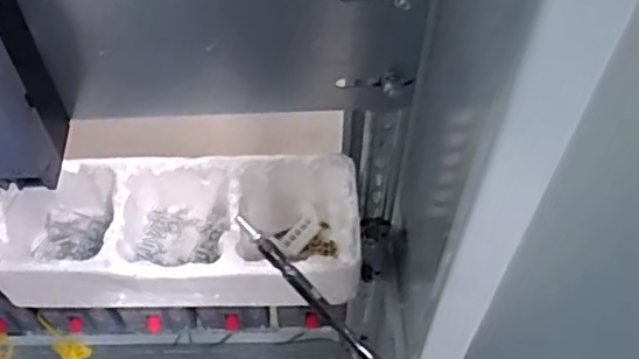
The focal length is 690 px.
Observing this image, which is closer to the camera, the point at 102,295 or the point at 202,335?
the point at 102,295

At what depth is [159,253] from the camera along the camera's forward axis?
685 millimetres

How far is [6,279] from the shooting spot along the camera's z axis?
2.020 ft

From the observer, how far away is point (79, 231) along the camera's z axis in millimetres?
703

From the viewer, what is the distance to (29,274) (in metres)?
0.604

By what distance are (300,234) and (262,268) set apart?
7.7 centimetres

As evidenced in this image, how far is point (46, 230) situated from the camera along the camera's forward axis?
694mm

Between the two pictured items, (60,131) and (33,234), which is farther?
(33,234)

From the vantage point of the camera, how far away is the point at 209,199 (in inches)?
27.90

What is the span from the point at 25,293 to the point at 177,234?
15.6cm

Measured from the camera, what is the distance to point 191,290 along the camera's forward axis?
2.031ft

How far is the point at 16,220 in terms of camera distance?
2.157 feet

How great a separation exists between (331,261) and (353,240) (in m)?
0.028

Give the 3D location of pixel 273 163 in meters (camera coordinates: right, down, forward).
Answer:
(-0.044, -0.015, 0.650)

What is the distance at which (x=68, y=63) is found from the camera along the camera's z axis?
538 millimetres

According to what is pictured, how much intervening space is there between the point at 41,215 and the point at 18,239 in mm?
43

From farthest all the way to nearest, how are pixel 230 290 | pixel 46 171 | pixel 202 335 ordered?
pixel 202 335 → pixel 230 290 → pixel 46 171

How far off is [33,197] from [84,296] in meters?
0.115

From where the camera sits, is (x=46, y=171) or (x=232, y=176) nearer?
(x=46, y=171)

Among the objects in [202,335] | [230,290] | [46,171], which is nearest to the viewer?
[46,171]

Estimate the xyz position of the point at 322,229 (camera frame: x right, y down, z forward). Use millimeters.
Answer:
(2, 50, 704)

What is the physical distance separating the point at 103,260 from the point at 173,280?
0.209 feet

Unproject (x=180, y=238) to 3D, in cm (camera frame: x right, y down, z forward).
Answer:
(-14.2, 6.0, 69.6)
